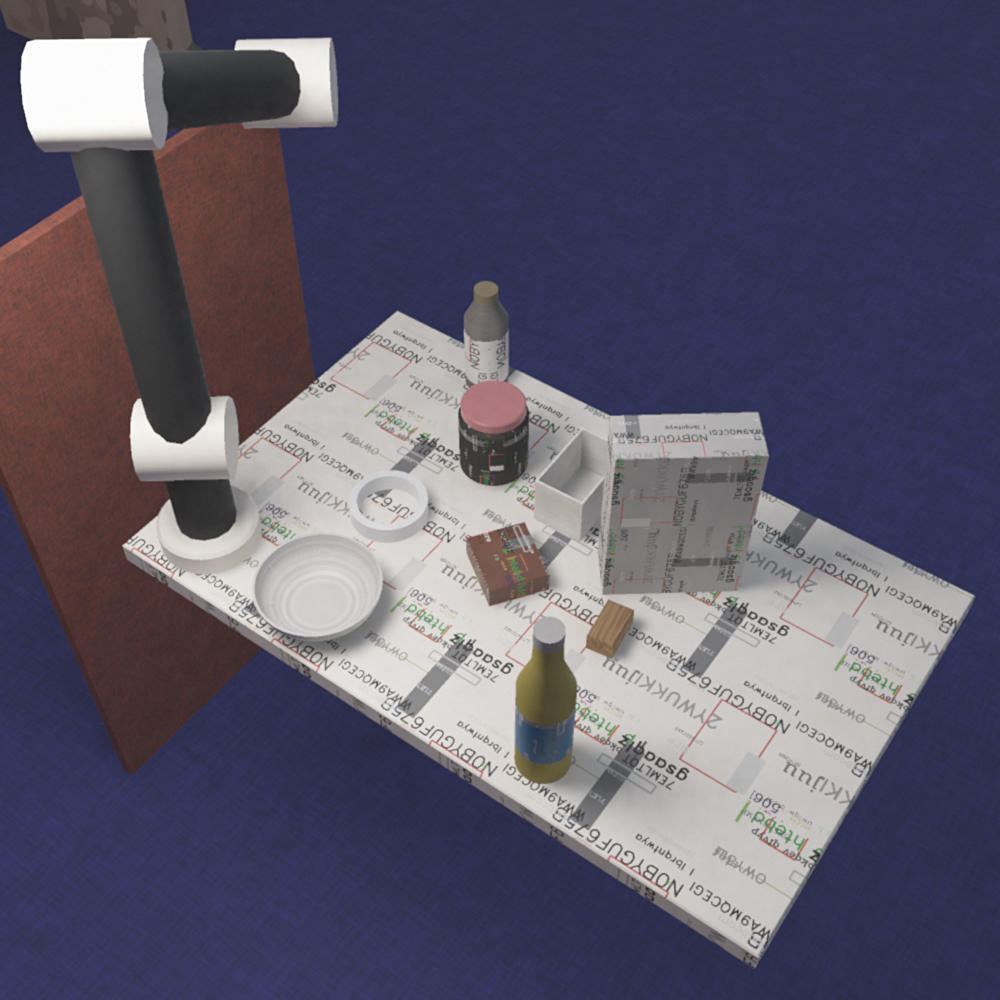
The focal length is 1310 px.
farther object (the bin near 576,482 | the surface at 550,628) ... The bin near 576,482
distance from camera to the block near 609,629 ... 1.44 m
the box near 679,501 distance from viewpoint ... 1.39 m
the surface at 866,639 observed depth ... 1.47 m
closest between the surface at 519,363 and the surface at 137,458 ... The surface at 137,458
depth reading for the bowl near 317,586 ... 1.51 m
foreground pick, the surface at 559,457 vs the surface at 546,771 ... The surface at 546,771
